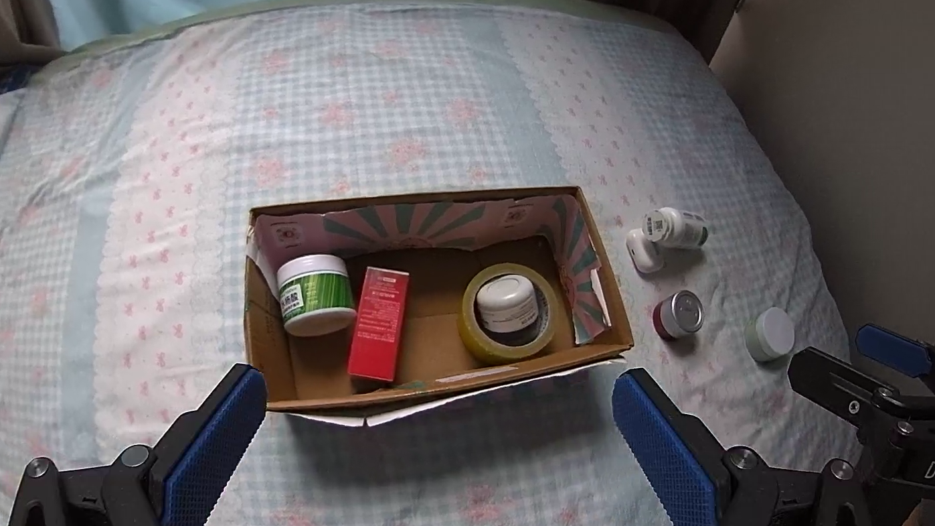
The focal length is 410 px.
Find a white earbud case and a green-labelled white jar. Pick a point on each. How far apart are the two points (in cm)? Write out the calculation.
White earbud case: at (646, 253), depth ~ 46.2 cm
Green-labelled white jar: at (316, 293), depth ~ 33.9 cm
Difference in the image plane ~ 35.9 cm
Depth difference = 46.2 - 33.9 = 12.3 cm
Distance = sqrt(difference in the image plane**2 + depth difference**2) = sqrt(35.9**2 + 12.3**2) = 37.9 cm
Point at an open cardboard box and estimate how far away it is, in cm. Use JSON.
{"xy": [609, 305], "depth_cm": 35.1}
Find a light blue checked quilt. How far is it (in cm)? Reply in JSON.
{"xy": [442, 111], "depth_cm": 53.0}
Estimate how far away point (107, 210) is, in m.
0.409
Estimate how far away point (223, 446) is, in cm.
8.3
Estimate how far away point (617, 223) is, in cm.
49.6
